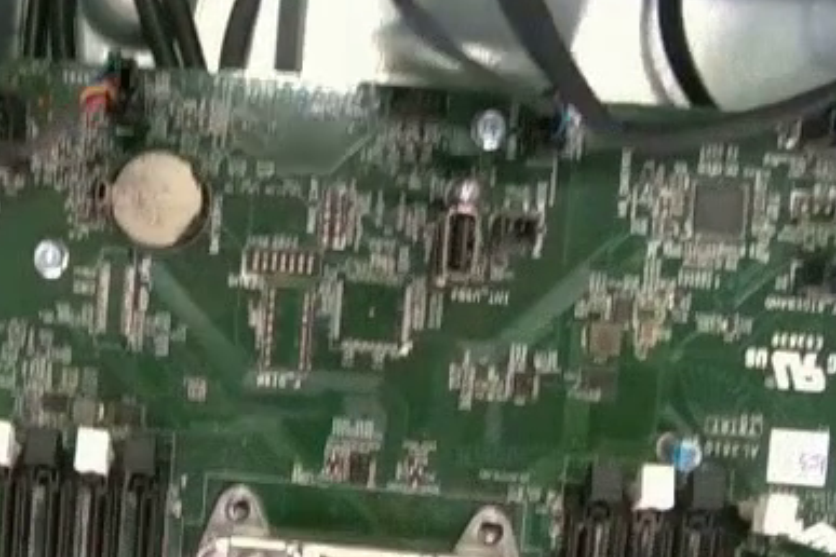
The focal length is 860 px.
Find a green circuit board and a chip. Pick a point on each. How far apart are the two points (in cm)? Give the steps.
Green circuit board: at (413, 318), depth ≈ 18.9 cm
Chip: at (722, 201), depth ≈ 18.7 cm
Offset in the image plane ≈ 7.2 cm
Depth offset = 18.9 - 18.7 = 0.2 cm
Total distance = √(offset in the image plane² + depth offset²) = √(7.2² + 0.2²) = 7.2 cm
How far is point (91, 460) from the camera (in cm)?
17.4
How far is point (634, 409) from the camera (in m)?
0.188
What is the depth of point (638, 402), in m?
0.188
